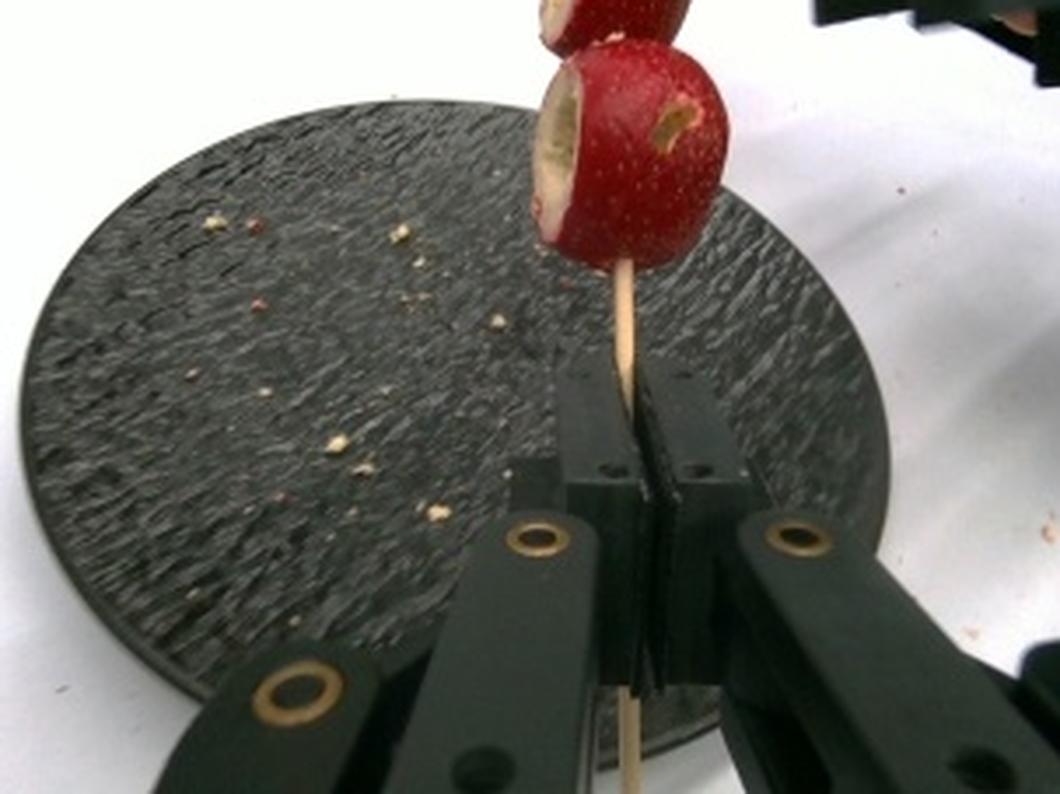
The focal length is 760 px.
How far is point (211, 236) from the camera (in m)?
0.205
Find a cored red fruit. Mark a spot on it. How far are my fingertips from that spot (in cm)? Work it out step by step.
Where the fingertips would meet: pixel (611, 425), depth ~ 11.4 cm
Cored red fruit: pixel (631, 124), depth ~ 9.1 cm
Ahead = object depth - fingertip depth = 9.1 - 11.4 = -2.3 cm
Right of the fingertips ~ 0.1 cm
Down from the fingertips ~ -3.7 cm
Distance = sqrt(ahead**2 + right**2 + down**2) = sqrt((-2.3)**2 + 0.1**2 + (-3.7)**2) = 4.4 cm
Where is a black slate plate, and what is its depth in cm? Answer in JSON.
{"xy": [232, 344], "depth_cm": 18.8}
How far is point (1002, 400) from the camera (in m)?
0.242
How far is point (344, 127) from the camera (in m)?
0.240
